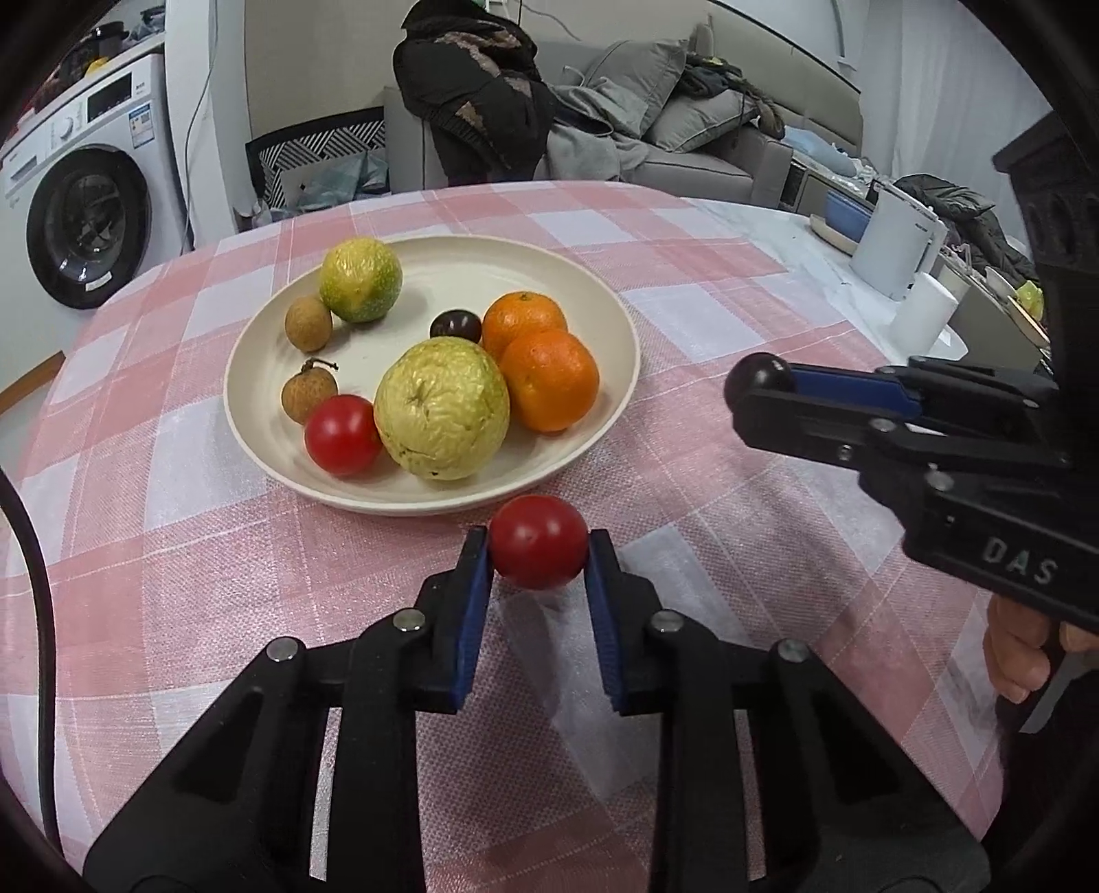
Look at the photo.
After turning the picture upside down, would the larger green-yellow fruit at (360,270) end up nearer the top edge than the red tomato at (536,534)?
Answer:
no
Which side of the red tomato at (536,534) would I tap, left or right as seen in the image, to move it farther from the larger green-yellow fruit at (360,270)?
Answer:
left
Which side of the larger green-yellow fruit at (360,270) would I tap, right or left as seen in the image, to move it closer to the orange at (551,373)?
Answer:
left
